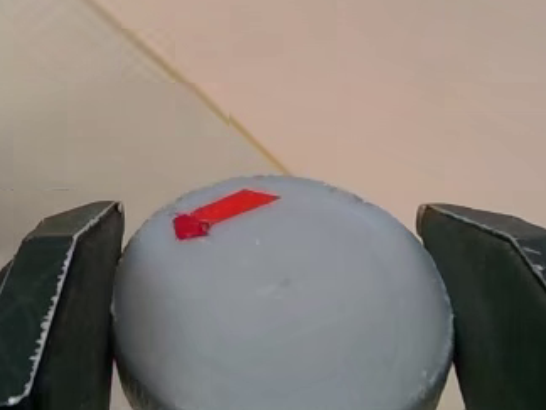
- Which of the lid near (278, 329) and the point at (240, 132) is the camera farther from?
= point at (240, 132)
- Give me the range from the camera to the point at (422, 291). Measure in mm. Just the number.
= 89
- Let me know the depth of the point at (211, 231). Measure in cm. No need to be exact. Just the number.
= 9
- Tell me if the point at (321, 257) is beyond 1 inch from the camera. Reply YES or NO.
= YES.
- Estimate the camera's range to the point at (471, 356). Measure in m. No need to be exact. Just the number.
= 0.09
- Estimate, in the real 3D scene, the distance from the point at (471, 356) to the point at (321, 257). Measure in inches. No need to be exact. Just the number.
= 1
